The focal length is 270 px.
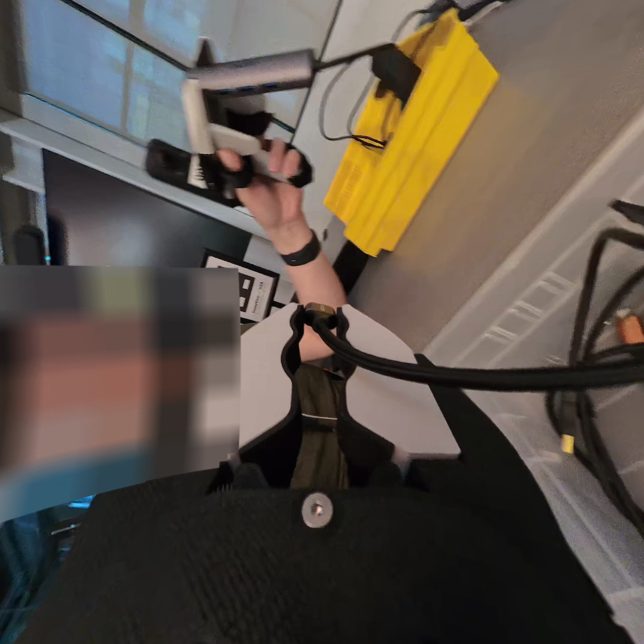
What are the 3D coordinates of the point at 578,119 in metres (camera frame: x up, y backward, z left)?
(0.190, -0.253, -0.241)

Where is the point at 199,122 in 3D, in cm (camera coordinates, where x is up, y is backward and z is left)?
(16.8, -22.8, 10.3)

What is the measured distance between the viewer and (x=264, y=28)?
215.8cm

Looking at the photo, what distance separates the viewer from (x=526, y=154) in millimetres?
294

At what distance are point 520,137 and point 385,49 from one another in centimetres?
29.9

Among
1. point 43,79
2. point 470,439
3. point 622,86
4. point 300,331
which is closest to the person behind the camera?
point 470,439

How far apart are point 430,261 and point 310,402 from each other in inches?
12.45

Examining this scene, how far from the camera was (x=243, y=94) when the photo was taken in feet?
0.71

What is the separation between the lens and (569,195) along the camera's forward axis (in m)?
0.15

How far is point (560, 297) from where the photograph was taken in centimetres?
18.0

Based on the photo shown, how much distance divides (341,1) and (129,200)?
7.494ft

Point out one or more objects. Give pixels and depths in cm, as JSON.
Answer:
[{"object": "gold-tipped plug", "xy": [319, 310], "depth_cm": 13.1}, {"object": "hub", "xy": [251, 74], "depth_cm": 20.8}, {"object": "yellow bin", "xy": [411, 139], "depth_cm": 37.8}]

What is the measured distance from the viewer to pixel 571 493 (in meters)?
0.16

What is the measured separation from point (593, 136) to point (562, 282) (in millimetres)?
174

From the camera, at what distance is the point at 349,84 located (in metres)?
2.37

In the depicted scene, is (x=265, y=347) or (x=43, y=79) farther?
(x=43, y=79)

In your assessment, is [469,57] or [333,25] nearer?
[469,57]

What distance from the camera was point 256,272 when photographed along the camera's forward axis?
1.11m
